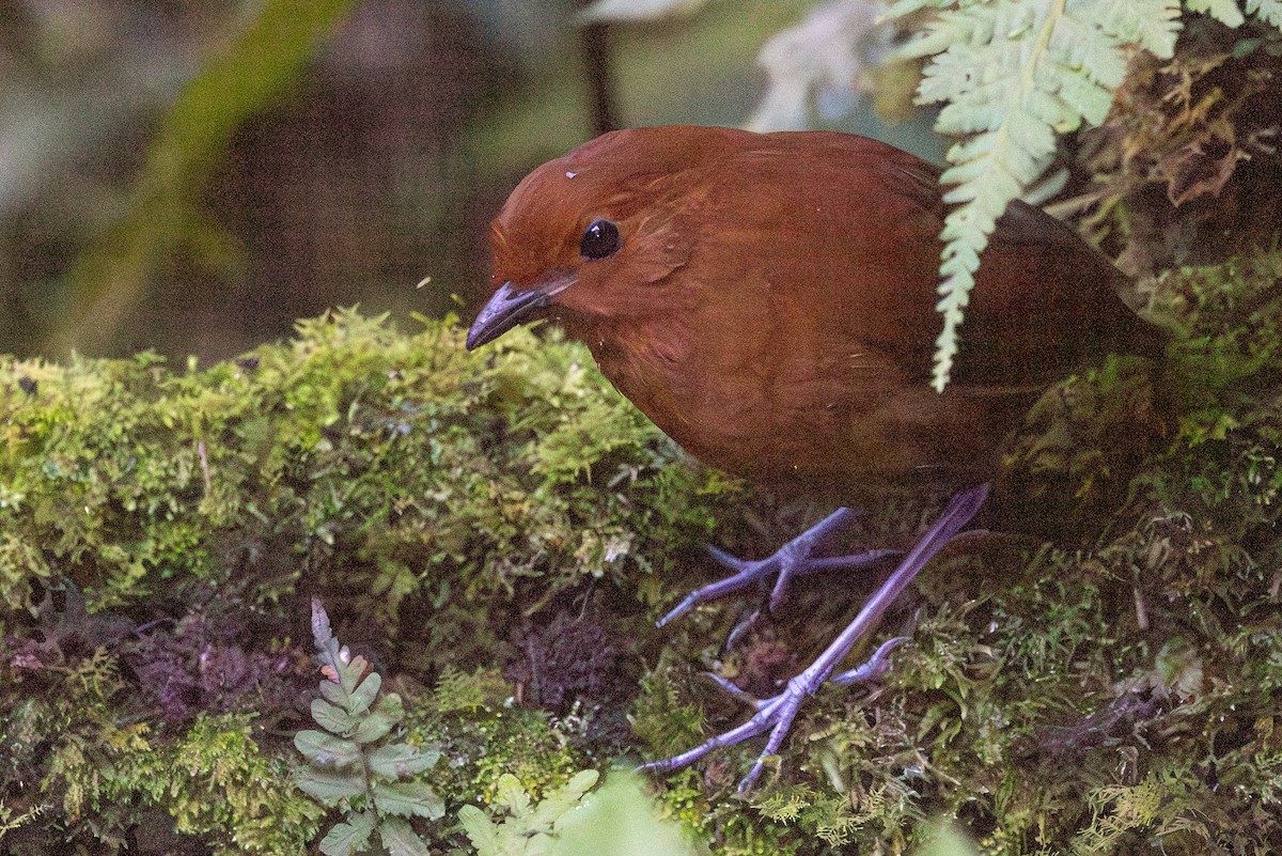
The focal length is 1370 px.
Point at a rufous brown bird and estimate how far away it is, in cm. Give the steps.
Position in the image: (800, 326)
Opposite edges: (502, 207), (1154, 352)
Span in pixels = √((1154 − 502)² + (352 − 207)²) = 668 px
Physical span ≈ 11.0 cm
Distance from the camera = focal length × physical span / span in pixels = 1370 × 11.0 / 668 = 22.6 cm
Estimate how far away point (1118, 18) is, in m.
0.185
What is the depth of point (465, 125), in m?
0.286
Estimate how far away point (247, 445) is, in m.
0.278
